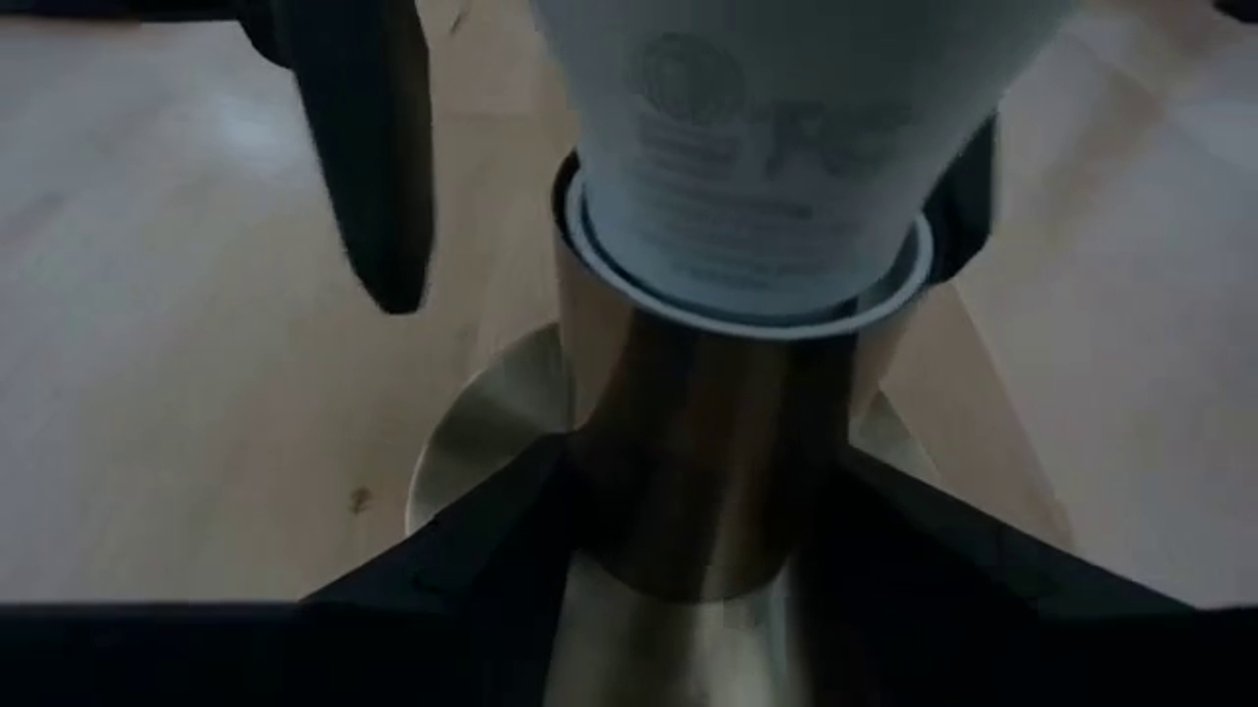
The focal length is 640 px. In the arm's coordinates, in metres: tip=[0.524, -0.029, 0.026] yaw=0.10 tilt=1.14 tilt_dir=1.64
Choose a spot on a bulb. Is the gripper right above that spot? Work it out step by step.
Bulb: at (779, 114)
Going straight down, the gripper lands at: (678, 539)
Offset right in the picture ≈ -0.004 m
Offset up in the picture ≈ -0.019 m (measured in the arm's xy plane; from this camera angle, the point appears above the landing spot)
Picture right, in the arm's axes = (cos(yaw), sin(yaw)) = (cos(0.10), sin(0.10)) = (0.995, 0.100)
Picture up, in the arm's axes = (-sin(yaw), cos(yaw)) = (-0.100, 0.995)
Move = offset right × picture right + offset up × picture up = -0.004 × (0.995, 0.100) + (-0.019) × (-0.100, 0.995) = (-0.002, -0.019) m
Goal = tip + move = (0.524, -0.029) + (-0.002, -0.019) = (0.522, -0.048) m
Length of the move = √((-0.002)² + (-0.019)²) = 0.019 m
Lined up (within 0.02 m)? 0.019 < 0.02, so yes
